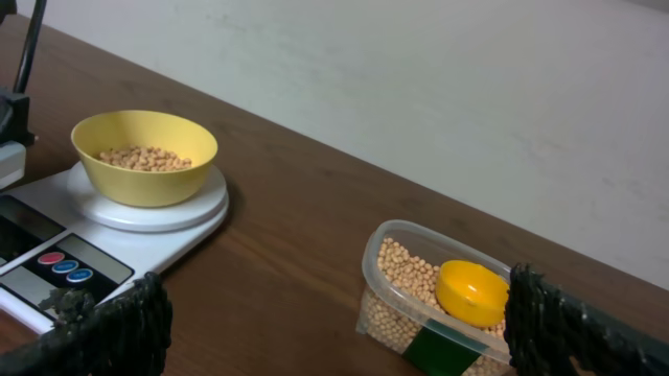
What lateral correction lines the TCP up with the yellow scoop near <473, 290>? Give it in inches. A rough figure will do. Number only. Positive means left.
-5

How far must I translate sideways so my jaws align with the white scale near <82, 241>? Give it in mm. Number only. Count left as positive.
206

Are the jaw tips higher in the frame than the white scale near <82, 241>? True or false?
false

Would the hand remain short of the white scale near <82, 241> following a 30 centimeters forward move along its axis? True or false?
false

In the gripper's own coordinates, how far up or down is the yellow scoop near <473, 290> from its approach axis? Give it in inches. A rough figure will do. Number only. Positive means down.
5

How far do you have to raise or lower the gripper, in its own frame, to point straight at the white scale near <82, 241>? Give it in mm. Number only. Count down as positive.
85

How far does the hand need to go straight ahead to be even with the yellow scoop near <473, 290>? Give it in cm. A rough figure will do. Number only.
16

